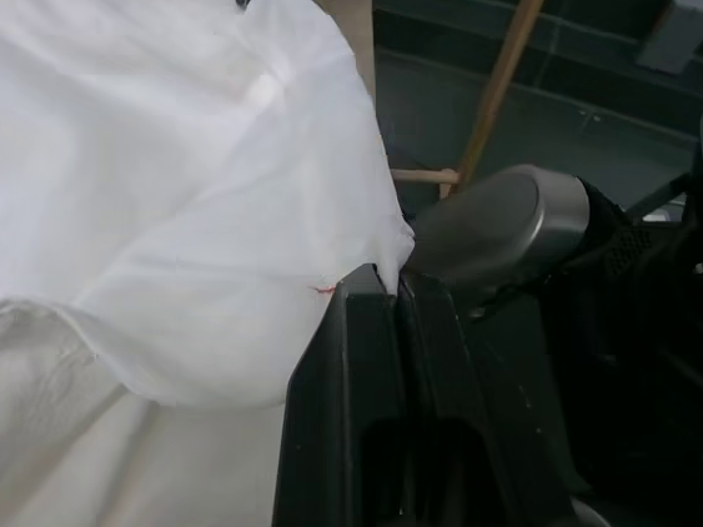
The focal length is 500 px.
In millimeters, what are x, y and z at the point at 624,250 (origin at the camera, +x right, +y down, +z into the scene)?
(159, -8, 291)

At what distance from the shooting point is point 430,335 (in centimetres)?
7.0

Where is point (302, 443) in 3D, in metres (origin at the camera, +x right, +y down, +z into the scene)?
(-0.006, 0.022, 0.060)

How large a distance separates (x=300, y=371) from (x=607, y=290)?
26.2 cm

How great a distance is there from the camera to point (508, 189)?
0.37m

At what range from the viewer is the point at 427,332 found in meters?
0.07

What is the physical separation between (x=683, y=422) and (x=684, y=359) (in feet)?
0.10

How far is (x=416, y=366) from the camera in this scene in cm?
6.6

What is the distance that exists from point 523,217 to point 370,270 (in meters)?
0.29

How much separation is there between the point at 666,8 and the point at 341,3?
1177mm

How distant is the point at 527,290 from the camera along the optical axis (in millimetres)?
380

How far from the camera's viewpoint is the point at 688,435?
0.768 ft

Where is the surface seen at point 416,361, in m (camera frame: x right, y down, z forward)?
(0.009, 0.013, 0.067)

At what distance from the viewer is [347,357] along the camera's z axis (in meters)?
0.07

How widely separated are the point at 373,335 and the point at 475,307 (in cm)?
36.0

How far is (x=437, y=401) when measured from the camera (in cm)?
6.2

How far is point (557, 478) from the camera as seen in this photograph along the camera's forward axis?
2.42 inches
